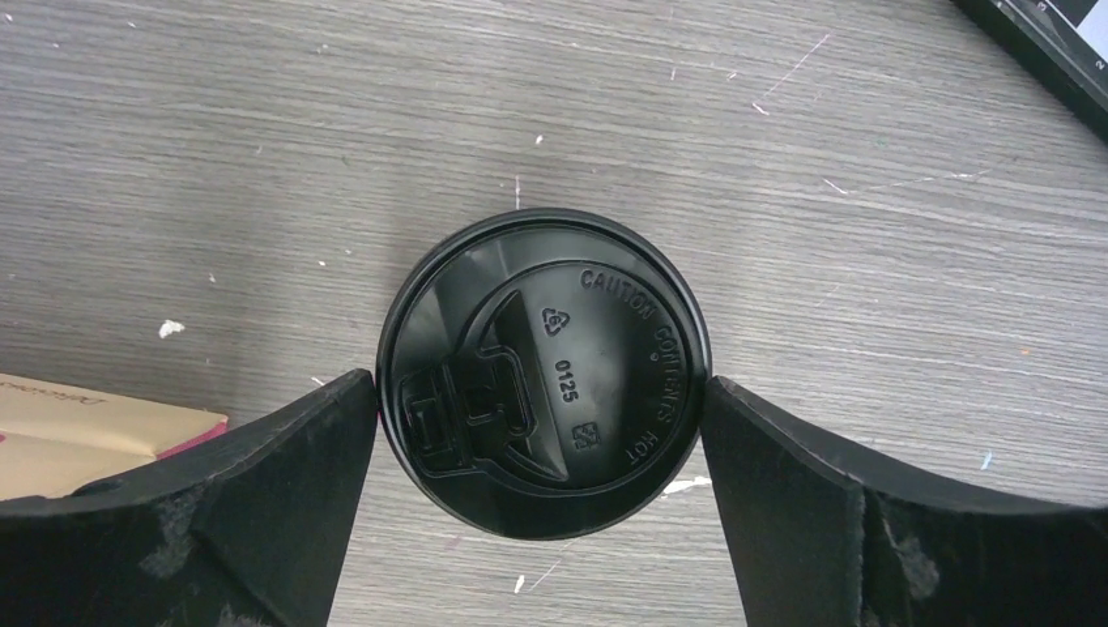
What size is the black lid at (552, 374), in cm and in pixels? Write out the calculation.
True size ≈ 8.5 cm
Edge pixels: (378, 374), (708, 374)
Size in the image = 708 − 378 = 330 px
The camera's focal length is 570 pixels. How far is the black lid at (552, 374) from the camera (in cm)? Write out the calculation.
Depth = focal length × true size ÷ size in the image = 570 × 8.5 ÷ 330 = 14.7 cm
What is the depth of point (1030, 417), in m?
0.264
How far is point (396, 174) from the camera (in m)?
0.233
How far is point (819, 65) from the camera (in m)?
0.241
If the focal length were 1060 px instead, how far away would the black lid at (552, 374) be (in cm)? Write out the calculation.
Depth = focal length × true size ÷ size in the image = 1060 × 8.5 ÷ 330 = 27.3 cm
